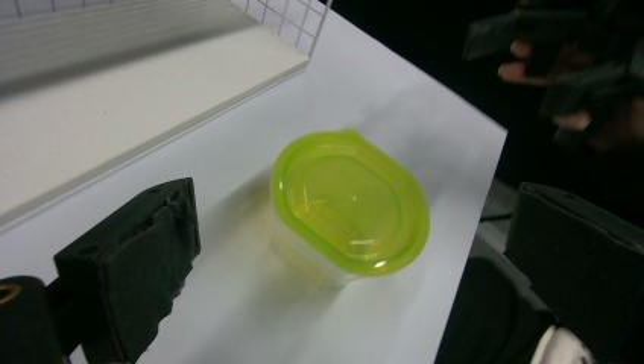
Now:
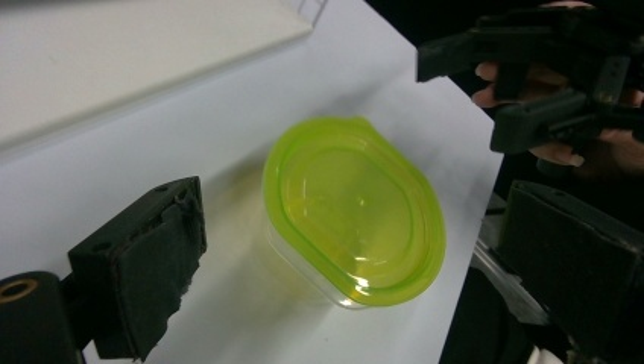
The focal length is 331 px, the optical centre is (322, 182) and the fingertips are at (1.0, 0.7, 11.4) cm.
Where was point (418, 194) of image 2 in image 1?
[403, 186]
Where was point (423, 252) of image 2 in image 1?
[411, 230]
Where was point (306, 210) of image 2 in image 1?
[308, 207]
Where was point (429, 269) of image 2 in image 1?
[417, 244]
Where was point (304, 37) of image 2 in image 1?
[303, 67]
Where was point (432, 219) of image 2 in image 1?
[416, 203]
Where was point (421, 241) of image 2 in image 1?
[409, 222]
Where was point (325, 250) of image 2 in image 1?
[328, 238]
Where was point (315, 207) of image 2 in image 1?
[315, 204]
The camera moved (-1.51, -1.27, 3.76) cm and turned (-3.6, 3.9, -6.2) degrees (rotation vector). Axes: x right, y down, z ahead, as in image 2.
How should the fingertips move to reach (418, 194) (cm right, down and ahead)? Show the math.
Match in image 1: (403, 186)
Lens distortion: small
Without the rotation = (403, 186) rotated by (3.6, -3.9, 6.2) degrees = (380, 173)
Parallax in x = 380 - 418 = -38 px
Pixels from centre = 380 - 322 = 58 px
Depth = (focal length * move right - pixels from centre * move ahead) / parallax = (331 * (-1.51) - 58 * 3.76) / (-38) = (-499.81 - 218.08) / (-38) = -717.89 / (-38) = 18.9 cm
Right of the camera = (x - centre x) * depth / focal length = (418 - 322) * 18.9 / 331 = 5.5 cm
Down from the camera = (y - centre y) * depth / focal length = (194 - 182) * 18.9 / 331 = 0.7 cm
From the fingertips = (right, down, depth) - fingertips = (5.5, 0.7, 18.9) - (1.0, 0.7, 11.4) = (4.5, 0.0, 7.5) cm
Between the fingers? no
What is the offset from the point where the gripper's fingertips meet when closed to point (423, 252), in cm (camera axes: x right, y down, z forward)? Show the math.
Match in image 1: (411, 230)
Lens distortion: small
Without the rotation = (411, 230) rotated by (3.6, -3.9, 6.2) degrees = (382, 216)
Parallax in x = 382 - 423 = -41 px
Pixels from centre = 382 - 322 = 60 px
Depth = (focal length * move right - pixels from centre * move ahead) / parallax = (331 * (-1.51) - 60 * 3.76) / (-41) = (-499.81 - 225.6) / (-41) = -725.41 / (-41) = 17.7 cm
Right of the camera = (x - centre x) * depth / focal length = (423 - 322) * 17.7 / 331 = 5.4 cm
Down from the camera = (y - centre y) * depth / focal length = (252 - 182) * 17.7 / 331 = 3.7 cm
From the fingertips = (right, down, depth) - fingertips = (5.4, 3.7, 17.7) - (1.0, 0.7, 11.4) = (4.4, 3.0, 6.3) cm
Between the fingers? no
